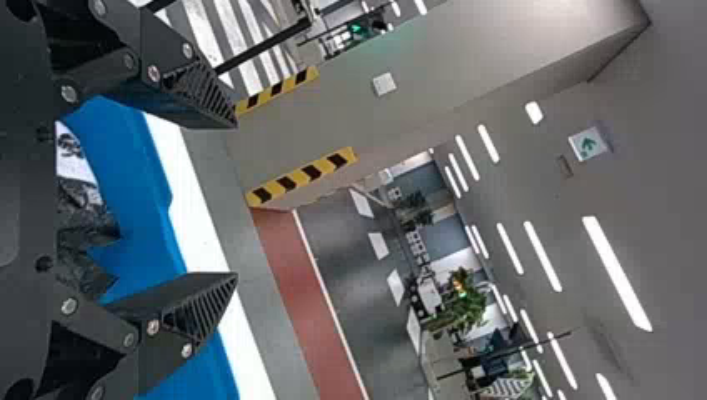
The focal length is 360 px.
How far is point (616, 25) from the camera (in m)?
2.106
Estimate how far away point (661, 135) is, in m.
2.387
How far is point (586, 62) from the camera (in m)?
2.386
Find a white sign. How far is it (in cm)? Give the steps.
Pixel: (587, 144)
Edges: (574, 150), (602, 138)
Span in the image = sqrt((602 - 574)**2 + (150 - 138)**2) = 30 px
Physical span ~ 23.7 cm
Distance = focal length * physical span / span in the image = 360 * 23.7 / 30 = 284.4 cm
